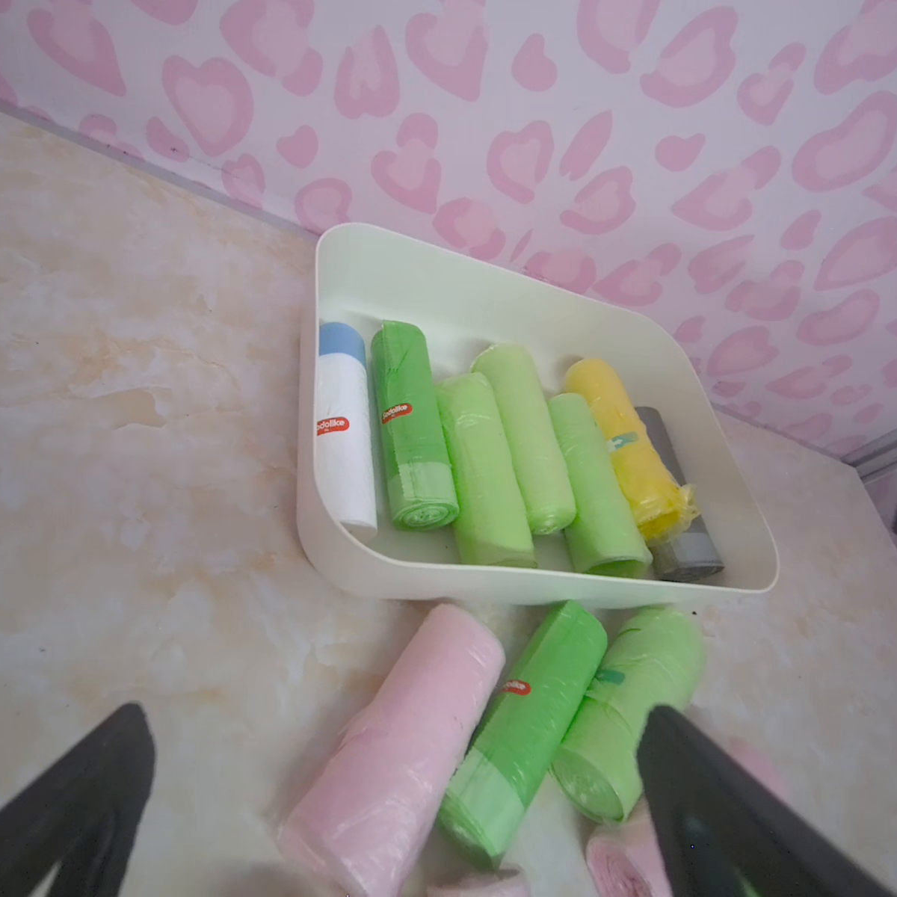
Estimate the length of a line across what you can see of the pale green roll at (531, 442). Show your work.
Physical size ≈ 14.8 cm
Endpoints: (495, 345), (563, 528)
Size in the image = √((563 − 495)² + (528 − 345)²) = 195 px
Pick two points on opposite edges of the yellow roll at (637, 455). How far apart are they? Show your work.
Physical size ≈ 16.4 cm
Endpoints: (586, 359), (679, 534)
Size in the image = √((679 − 586)² + (534 − 359)²) = 198 px
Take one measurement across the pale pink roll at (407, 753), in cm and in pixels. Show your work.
Physical size ≈ 5.3 cm
Endpoints: (351, 722), (450, 777)
Size in the image = √((450 − 351)² + (777 − 722)²) = 113 px
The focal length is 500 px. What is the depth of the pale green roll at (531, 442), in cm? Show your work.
Depth = focal length × physical size ÷ size in the image = 500 × 14.8 ÷ 195 = 37.9 cm
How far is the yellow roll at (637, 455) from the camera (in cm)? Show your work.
Depth = focal length × physical size ÷ size in the image = 500 × 16.4 ÷ 198 = 41.4 cm
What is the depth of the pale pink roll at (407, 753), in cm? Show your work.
Depth = focal length × physical size ÷ size in the image = 500 × 5.3 ÷ 113 = 23.5 cm
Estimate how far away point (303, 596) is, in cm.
30.1
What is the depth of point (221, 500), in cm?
31.2
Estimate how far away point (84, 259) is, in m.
0.361
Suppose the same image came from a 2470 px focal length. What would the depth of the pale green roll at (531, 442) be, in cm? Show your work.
Depth = focal length × physical size ÷ size in the image = 2470 × 14.8 ÷ 195 = 187.5 cm
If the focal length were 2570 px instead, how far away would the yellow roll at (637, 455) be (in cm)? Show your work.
Depth = focal length × physical size ÷ size in the image = 2570 × 16.4 ÷ 198 = 212.9 cm
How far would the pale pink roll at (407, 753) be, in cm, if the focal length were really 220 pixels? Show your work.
Depth = focal length × physical size ÷ size in the image = 220 × 5.3 ÷ 113 = 10.3 cm
